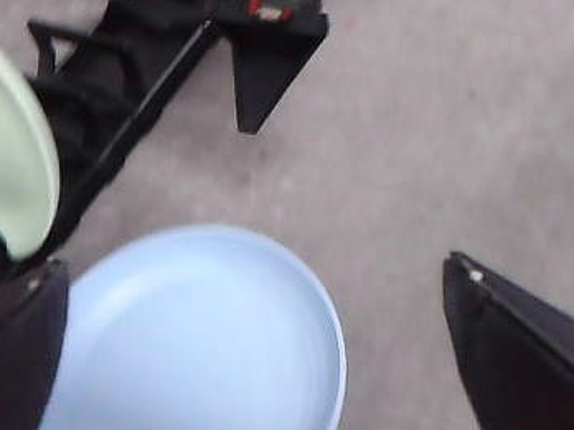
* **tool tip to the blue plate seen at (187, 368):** 363 mm
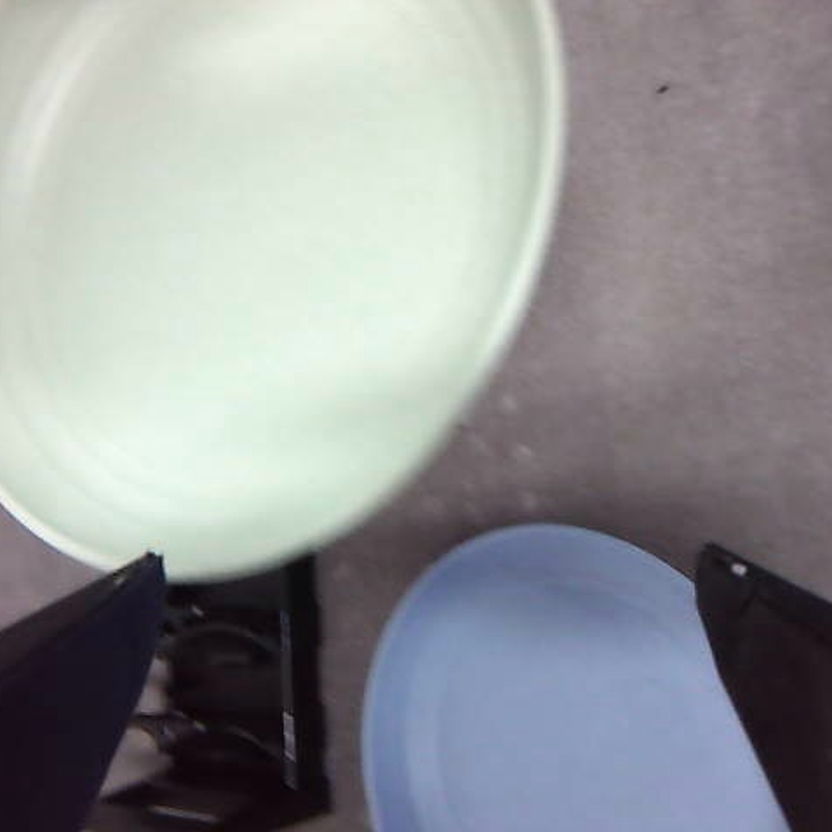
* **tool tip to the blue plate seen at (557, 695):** 41 mm
